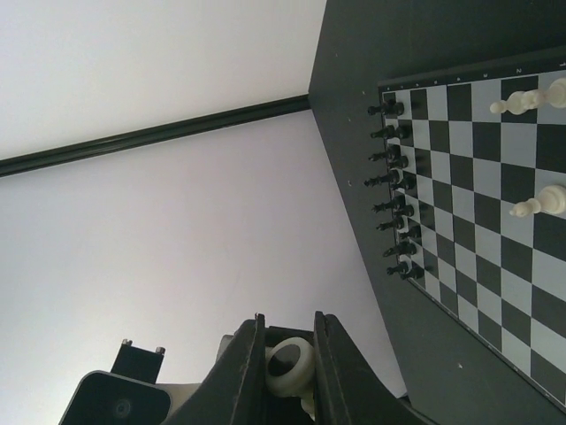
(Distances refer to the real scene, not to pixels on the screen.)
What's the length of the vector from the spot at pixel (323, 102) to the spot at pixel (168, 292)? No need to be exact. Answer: 0.53 metres
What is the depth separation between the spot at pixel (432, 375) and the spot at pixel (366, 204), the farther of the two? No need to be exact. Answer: 0.09 metres
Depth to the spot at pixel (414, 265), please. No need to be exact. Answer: 0.47 metres
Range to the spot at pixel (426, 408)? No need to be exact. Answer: 0.58 metres
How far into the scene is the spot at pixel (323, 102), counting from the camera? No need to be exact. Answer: 0.73 metres
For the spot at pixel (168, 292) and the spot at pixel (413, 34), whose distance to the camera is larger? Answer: the spot at pixel (168, 292)
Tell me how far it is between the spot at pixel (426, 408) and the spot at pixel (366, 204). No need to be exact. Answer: 0.36 metres
